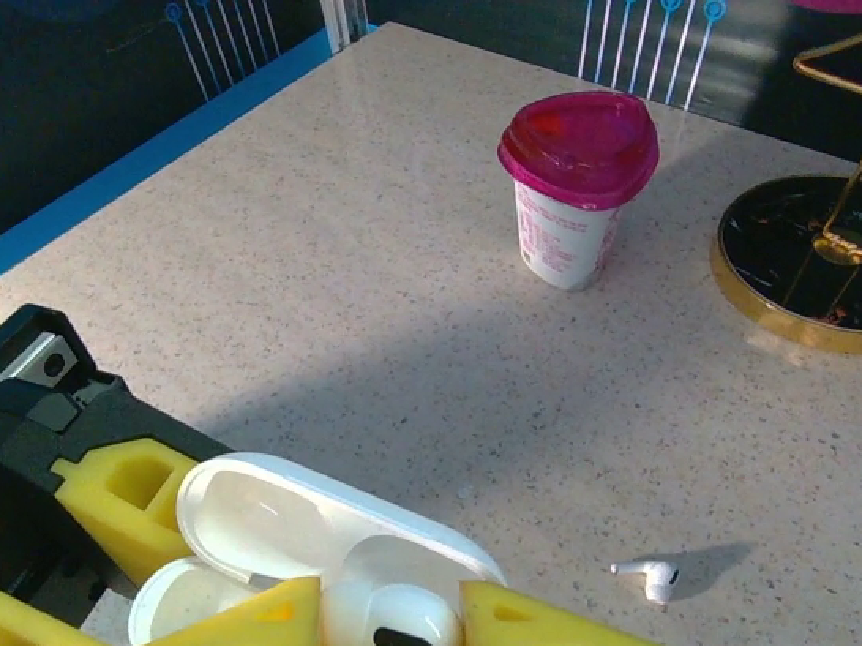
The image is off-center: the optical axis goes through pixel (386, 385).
**What are the coordinates, in centimeters, of the pink-lidded cup in a camera-centered frame with axes x right, y down, z forward?**
(11.6, -14.1, 36.9)

**Estimate the offset from the camera to the earbud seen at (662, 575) in centimeters, expressed along x right, y down, z forward.**
(14.2, 9.8, 31.5)

